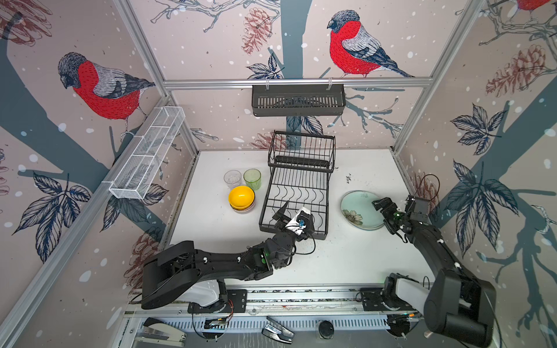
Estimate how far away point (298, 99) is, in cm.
106.9
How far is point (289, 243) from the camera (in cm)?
56.8
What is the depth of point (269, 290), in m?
0.778
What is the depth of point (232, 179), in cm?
106.8
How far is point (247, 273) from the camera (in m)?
0.553
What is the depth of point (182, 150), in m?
1.158
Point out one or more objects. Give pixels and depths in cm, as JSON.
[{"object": "green glass tumbler", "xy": [252, 177], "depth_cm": 105.8}, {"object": "lilac ceramic bowl", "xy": [250, 207], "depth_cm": 91.4}, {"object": "clear glass tumbler", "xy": [232, 178], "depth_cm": 106.8}, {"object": "white wire mesh shelf", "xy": [150, 145], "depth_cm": 81.8}]
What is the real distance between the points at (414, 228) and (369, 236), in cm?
31.6
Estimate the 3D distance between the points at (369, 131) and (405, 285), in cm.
81.1
